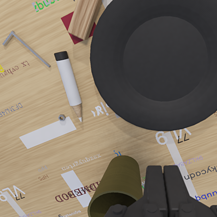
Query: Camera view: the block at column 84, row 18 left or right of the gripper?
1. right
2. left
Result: 2
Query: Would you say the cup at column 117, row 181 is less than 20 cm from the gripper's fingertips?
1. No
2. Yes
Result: 2
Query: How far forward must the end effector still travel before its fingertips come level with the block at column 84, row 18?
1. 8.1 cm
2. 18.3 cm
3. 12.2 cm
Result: 2
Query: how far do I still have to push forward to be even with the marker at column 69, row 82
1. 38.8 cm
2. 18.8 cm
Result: 2
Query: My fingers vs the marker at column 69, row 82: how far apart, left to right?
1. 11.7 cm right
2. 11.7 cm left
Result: 2
